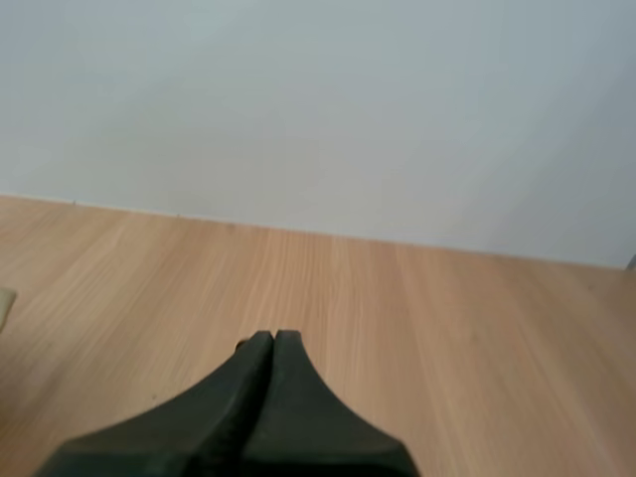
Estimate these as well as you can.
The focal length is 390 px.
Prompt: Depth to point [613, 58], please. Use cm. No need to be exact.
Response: The depth is 39 cm.

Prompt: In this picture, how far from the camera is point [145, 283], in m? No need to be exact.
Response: Roughly 0.38 m.

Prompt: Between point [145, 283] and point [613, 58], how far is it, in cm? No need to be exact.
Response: Close to 53 cm.

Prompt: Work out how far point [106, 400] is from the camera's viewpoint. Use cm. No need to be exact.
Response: That's 27 cm.

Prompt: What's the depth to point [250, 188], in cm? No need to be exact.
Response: 48 cm or so.

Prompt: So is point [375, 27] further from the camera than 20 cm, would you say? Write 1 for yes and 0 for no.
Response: 1

